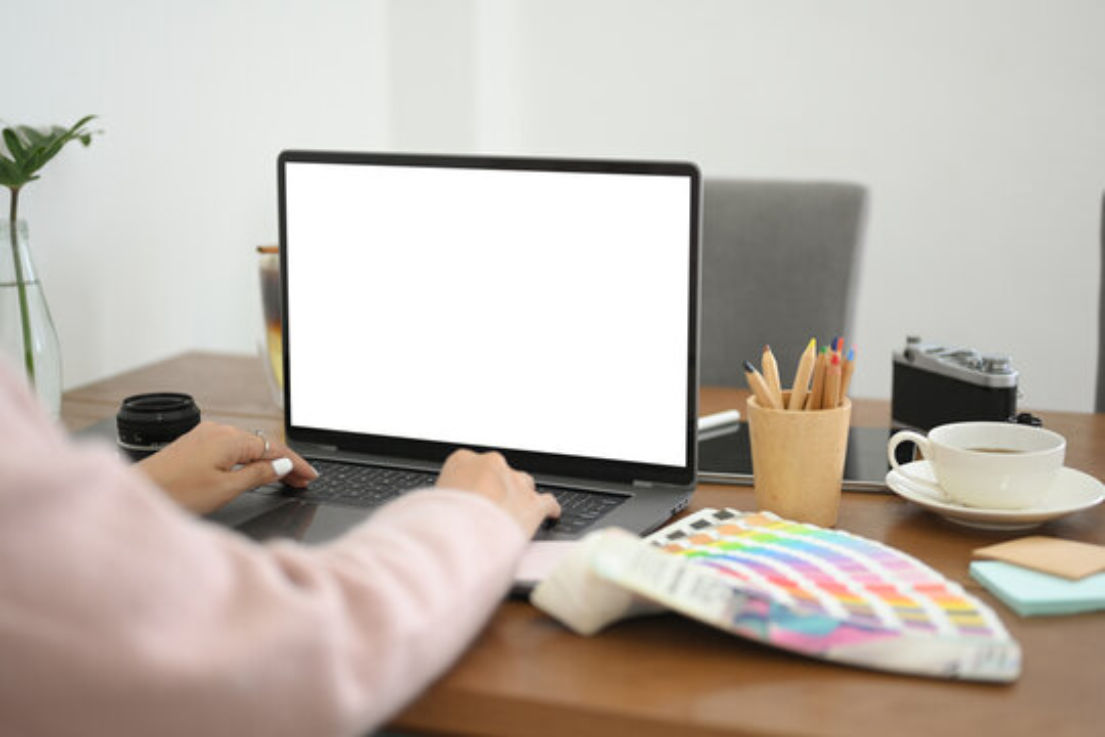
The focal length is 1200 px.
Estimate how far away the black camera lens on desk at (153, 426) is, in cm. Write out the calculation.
Edges: (115, 420), (201, 420)
Actual size parallel to the image plane ~ 8.8 cm
Apparent size = 201 - 115 = 86 px
Distance from the camera = focal length * actual size / apparent size = 1200 * 8.8 / 86 = 122.8 cm
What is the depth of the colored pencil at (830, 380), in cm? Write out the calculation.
Edges: (833, 352), (830, 409)
Actual size parallel to the image plane ~ 4.9 cm
Apparent size = sqrt((833 - 830)**2 + (409 - 352)**2) = 57 px
Distance from the camera = focal length * actual size / apparent size = 1200 * 4.9 / 57 = 103.2 cm
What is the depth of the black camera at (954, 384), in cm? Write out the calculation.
Edges: (891, 384), (1018, 384)
Actual size parallel to the image plane ~ 13.4 cm
Apparent size = 1018 - 891 = 127 px
Distance from the camera = focal length * actual size / apparent size = 1200 * 13.4 / 127 = 126.6 cm
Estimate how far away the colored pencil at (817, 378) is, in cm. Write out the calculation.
Edges: (827, 346), (812, 410)
Actual size parallel to the image plane ~ 5.7 cm
Apparent size = sqrt((827 - 812)**2 + (410 - 346)**2) = 66 px
Distance from the camera = focal length * actual size / apparent size = 1200 * 5.7 / 66 = 103.6 cm
